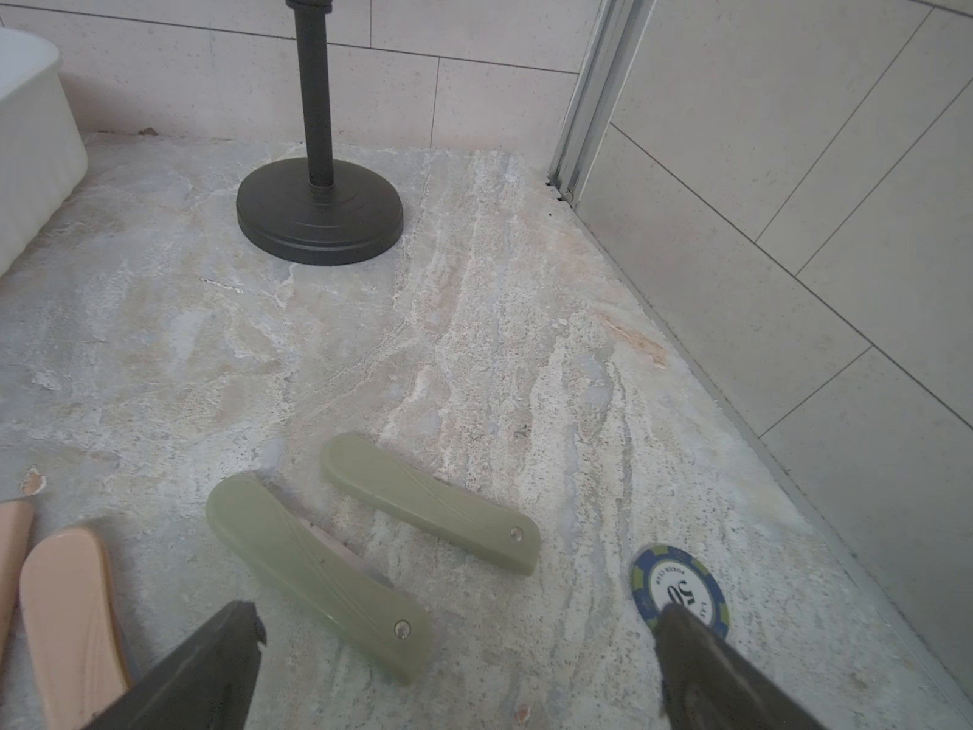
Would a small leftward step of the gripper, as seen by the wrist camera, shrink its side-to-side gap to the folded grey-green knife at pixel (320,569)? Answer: yes
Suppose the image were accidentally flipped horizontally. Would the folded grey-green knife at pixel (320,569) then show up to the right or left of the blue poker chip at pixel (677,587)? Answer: right
